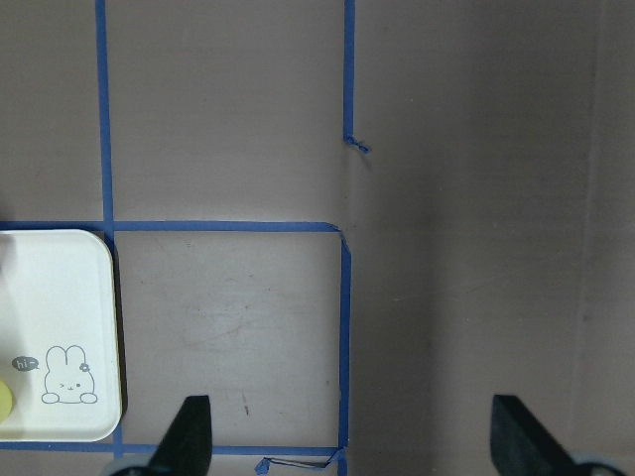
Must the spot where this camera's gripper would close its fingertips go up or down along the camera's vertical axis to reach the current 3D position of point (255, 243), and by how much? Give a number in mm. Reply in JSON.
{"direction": "up", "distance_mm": 54}

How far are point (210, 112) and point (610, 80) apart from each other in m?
0.39

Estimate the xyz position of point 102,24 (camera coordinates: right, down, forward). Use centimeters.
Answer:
(-21.1, -20.9, 44.5)

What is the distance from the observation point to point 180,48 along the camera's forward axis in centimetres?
44.7

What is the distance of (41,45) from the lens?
1.471ft

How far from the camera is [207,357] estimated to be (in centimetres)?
48.1

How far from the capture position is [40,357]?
48.2 centimetres

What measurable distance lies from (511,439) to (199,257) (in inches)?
15.12

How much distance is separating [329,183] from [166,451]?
0.37 metres

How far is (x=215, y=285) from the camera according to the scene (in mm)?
473

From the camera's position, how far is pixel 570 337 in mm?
473

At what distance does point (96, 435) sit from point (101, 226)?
224 mm

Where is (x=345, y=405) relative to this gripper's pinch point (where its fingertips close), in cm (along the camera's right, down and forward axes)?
(1.5, 11.7, 32.4)

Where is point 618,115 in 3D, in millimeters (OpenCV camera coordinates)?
(292, -122, 448)

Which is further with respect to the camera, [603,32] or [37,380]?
[37,380]

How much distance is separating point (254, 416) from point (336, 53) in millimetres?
380

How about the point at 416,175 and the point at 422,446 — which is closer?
the point at 416,175

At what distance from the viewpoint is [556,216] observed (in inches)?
18.10

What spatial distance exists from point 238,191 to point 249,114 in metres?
0.08

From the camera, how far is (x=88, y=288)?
0.47m

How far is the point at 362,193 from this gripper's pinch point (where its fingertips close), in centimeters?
31.8

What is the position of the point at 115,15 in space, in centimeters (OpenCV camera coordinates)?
(-19.8, -21.8, 44.4)

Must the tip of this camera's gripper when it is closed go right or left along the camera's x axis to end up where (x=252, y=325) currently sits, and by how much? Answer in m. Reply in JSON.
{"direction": "left", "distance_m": 0.082}

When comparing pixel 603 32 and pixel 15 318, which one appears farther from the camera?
pixel 15 318

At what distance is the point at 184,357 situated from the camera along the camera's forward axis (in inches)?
18.96
